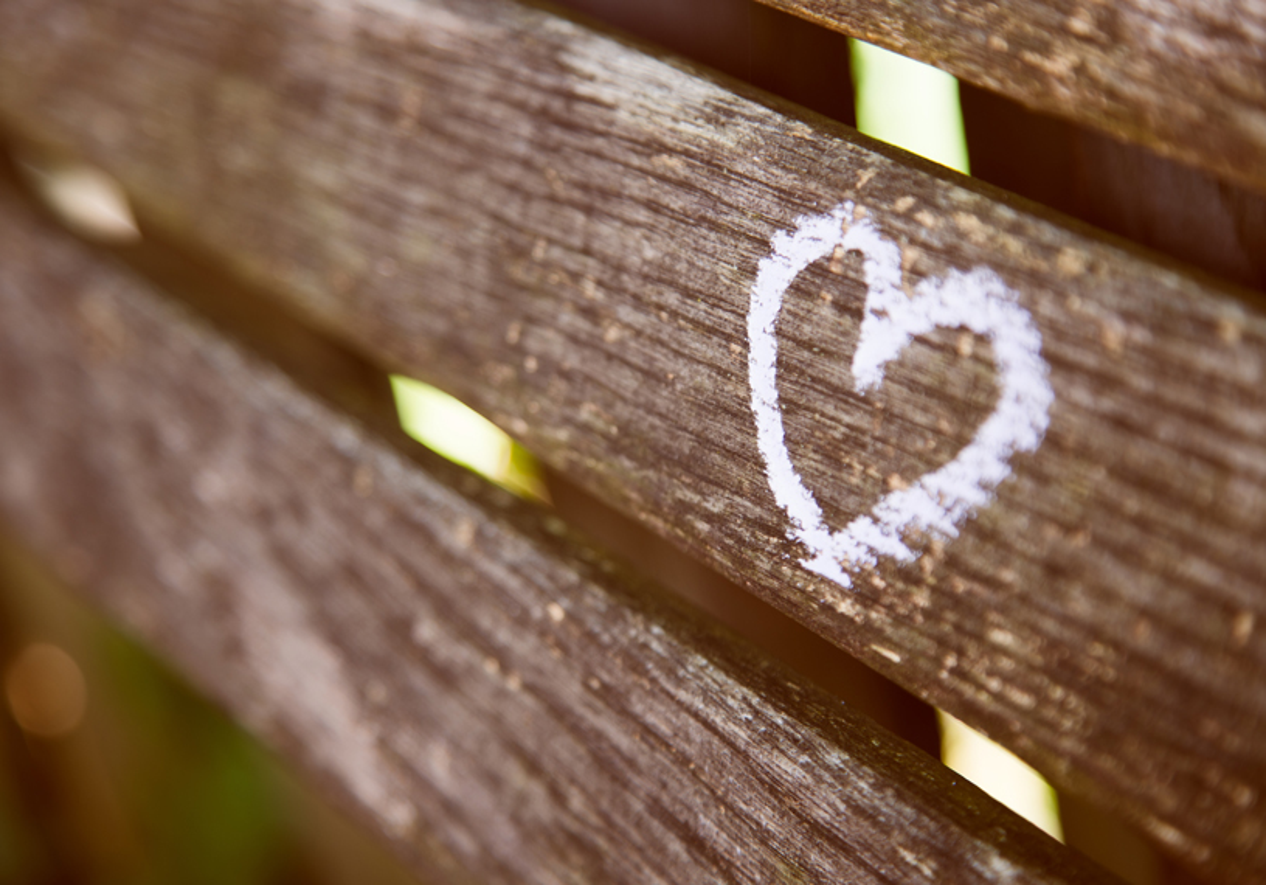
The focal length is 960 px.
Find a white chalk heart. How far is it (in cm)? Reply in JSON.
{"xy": [869, 364], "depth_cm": 10.9}
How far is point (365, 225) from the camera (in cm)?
15.5
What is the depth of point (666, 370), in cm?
12.4
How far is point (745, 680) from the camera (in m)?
0.126
